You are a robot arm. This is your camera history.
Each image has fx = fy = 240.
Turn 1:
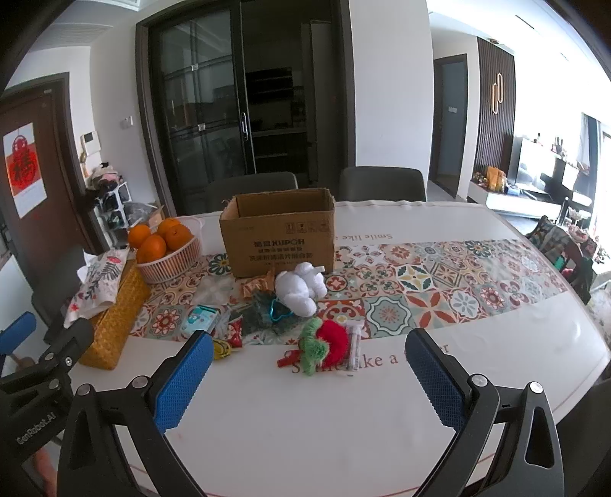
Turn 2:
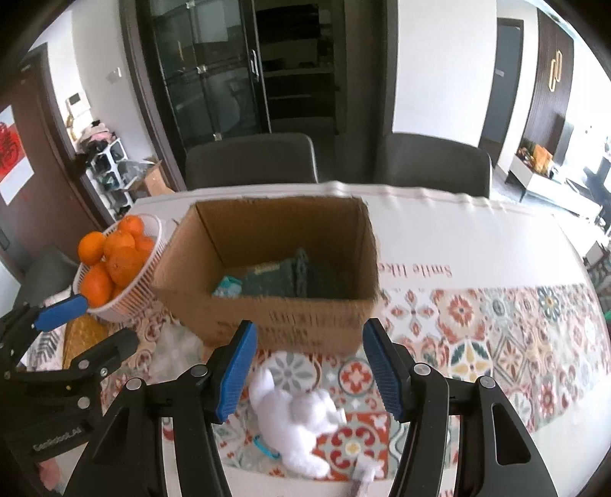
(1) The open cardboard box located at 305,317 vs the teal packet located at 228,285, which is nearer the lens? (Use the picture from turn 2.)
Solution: The open cardboard box
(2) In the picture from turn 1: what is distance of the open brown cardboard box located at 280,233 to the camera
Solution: 459 millimetres
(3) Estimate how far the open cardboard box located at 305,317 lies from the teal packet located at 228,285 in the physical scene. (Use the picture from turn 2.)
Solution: 178 millimetres
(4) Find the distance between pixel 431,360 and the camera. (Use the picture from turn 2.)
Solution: 286 millimetres
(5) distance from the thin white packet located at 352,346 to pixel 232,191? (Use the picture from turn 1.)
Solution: 736 millimetres
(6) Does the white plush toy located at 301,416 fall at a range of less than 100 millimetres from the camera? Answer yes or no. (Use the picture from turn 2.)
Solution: No
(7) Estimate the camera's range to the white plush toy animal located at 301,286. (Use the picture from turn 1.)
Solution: 403 millimetres
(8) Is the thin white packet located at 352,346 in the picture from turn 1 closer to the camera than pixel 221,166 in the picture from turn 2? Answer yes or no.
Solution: Yes
